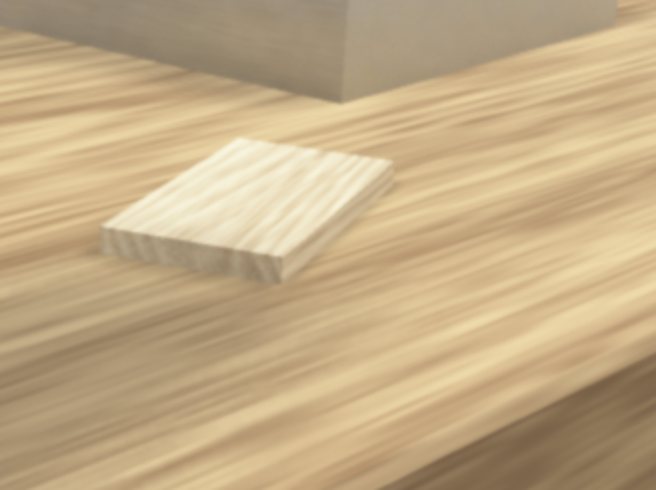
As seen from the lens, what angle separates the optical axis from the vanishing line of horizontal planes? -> 19°
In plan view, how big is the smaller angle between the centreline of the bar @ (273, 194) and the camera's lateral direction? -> 72°
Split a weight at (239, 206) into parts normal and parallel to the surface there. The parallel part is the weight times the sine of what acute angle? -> 0°
